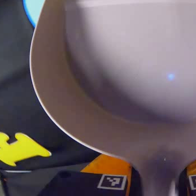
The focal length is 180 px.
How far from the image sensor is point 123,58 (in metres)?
0.144

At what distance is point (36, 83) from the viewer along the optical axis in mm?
131

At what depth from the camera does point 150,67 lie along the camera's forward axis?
138 mm

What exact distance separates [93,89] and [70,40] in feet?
0.176

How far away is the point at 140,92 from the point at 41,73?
82 mm

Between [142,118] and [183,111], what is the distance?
1.38 inches

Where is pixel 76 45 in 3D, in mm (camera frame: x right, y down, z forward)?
(-21, -51, 155)

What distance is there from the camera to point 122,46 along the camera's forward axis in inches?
5.55

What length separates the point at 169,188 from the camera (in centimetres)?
9.2

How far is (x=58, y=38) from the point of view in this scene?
153 millimetres

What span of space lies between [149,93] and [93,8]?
9.6 centimetres

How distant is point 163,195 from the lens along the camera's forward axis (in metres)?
0.092

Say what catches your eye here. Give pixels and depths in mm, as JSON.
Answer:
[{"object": "pale pink dustpan", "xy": [157, 53], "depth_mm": 133}]

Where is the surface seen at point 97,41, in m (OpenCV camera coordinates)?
(-0.002, -0.053, 0.147)

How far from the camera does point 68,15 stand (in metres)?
0.150
